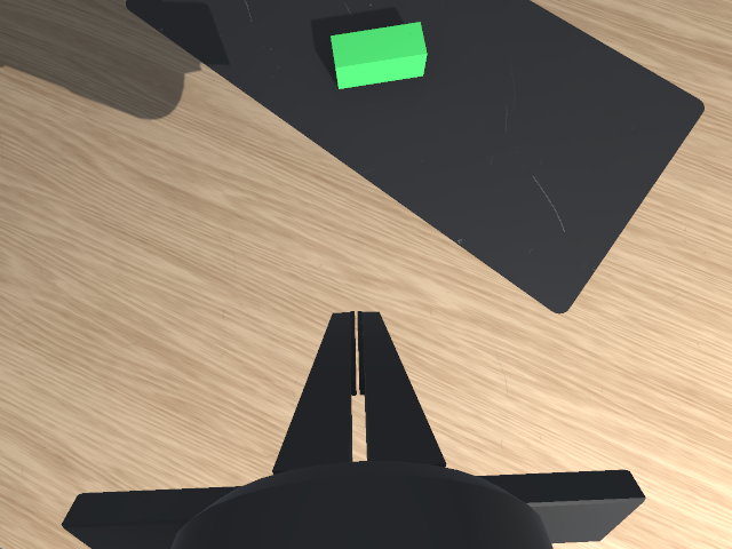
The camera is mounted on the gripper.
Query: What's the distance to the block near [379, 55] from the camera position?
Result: approx. 28.4 centimetres
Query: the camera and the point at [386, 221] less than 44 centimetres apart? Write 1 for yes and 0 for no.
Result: 1
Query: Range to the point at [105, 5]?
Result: approx. 33.1 centimetres
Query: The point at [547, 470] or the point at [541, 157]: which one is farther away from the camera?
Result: the point at [541, 157]
